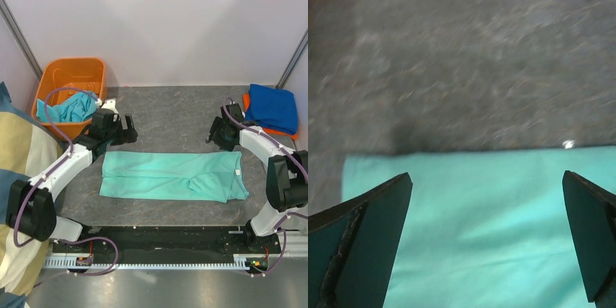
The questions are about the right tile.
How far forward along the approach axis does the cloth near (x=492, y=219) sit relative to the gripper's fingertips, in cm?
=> 4 cm
